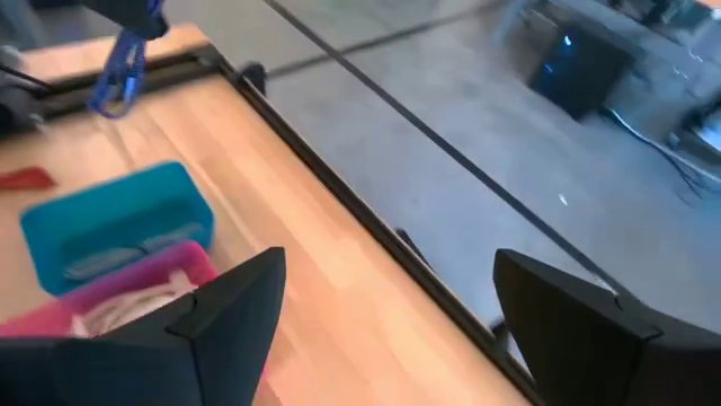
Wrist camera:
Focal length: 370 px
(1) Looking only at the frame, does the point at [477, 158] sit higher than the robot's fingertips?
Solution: Yes.
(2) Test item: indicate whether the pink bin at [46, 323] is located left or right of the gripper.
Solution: Left.
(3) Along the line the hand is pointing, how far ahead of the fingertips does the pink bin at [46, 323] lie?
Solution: Approximately 21.5 centimeters.
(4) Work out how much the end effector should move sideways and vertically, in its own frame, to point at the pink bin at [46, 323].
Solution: 34.0 centimeters to the left; 19.9 centimeters down.
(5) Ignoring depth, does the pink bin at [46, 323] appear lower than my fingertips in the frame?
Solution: Yes.
